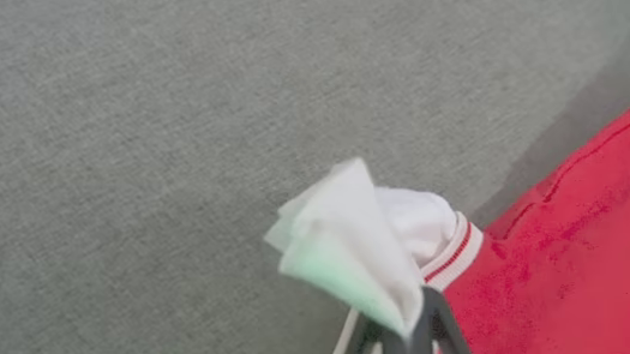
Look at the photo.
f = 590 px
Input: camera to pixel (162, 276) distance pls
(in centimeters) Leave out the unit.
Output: 22.9
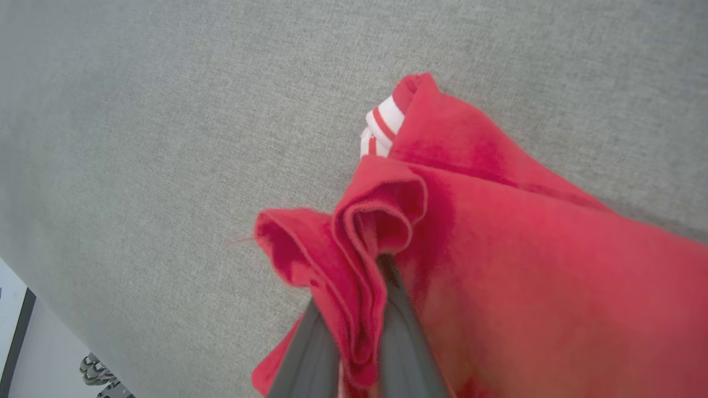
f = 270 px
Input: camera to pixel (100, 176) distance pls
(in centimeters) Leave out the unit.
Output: 20.6
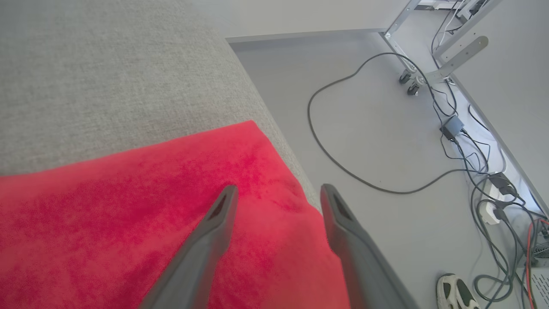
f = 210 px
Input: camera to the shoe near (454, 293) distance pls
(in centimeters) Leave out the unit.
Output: 43.4
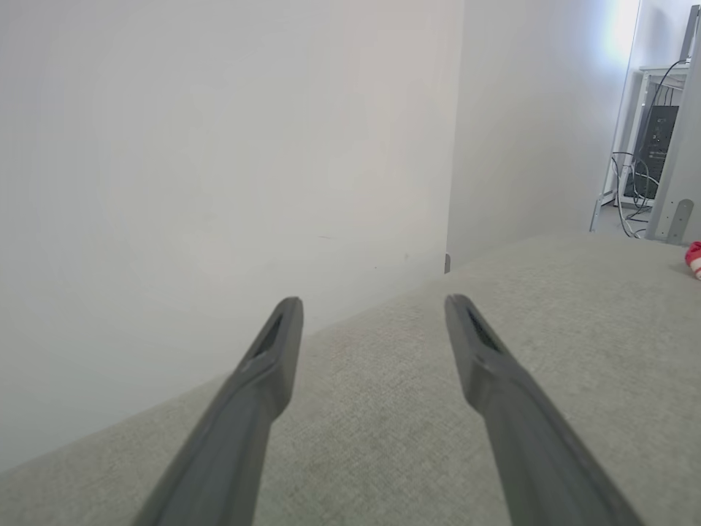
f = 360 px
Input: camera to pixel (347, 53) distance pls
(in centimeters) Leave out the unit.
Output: 41.0
